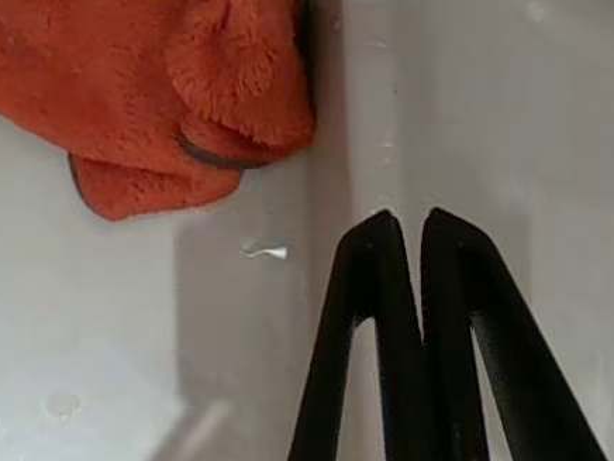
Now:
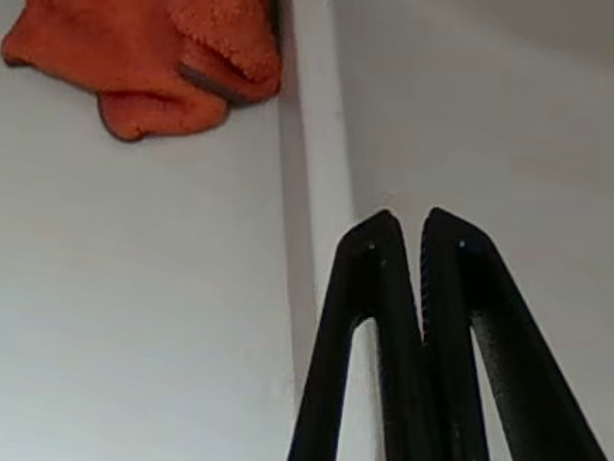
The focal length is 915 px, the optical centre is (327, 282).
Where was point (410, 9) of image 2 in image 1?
out of view
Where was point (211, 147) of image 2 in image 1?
[219, 217]
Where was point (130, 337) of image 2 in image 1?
out of view
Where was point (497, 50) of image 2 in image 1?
[573, 29]
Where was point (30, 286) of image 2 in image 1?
[5, 433]
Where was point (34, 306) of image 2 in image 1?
out of view
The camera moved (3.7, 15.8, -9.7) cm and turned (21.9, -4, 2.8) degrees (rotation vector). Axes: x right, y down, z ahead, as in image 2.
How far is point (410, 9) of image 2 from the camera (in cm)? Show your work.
In image 1: out of view, so can't triangulate
Depth by eye ≈ 45.5 cm
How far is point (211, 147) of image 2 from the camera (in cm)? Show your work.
In image 1: (219, 217)
Lens distortion: small
With the camera's turn undone = (219, 217) rotated by (-21.9, 4, -2.8) degrees = (286, 580)
Shift in y = 580 − 147 = 433 px
Pixels from centre = 580 − 282 = 298 px
Depth = (focal length × move down − pixels from centre × move ahead) / shift = (915 × 15.8 − 298 × (-9.7)) / 433 = (14457 − (-2890.6)) / 433 = 17347.6 / 433 = 40.1 cm
